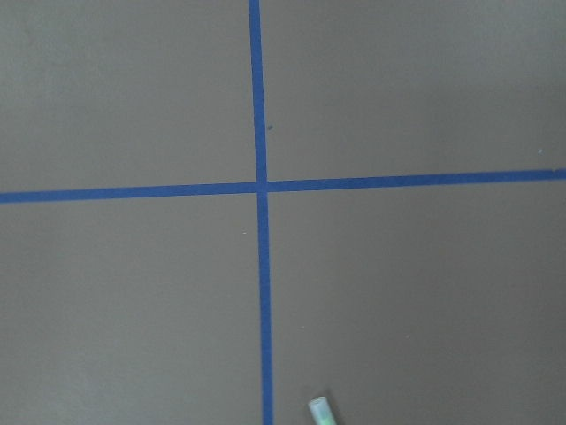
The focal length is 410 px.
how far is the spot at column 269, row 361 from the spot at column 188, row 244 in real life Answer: around 129mm
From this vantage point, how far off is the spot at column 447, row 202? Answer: around 380mm
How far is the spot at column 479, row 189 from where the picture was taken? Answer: around 381mm
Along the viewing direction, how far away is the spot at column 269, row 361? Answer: around 373mm
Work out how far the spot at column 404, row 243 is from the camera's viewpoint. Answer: around 378mm
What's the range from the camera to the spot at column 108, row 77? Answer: around 376mm
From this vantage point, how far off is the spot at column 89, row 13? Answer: around 377mm
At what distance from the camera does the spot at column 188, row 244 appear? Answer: around 374mm
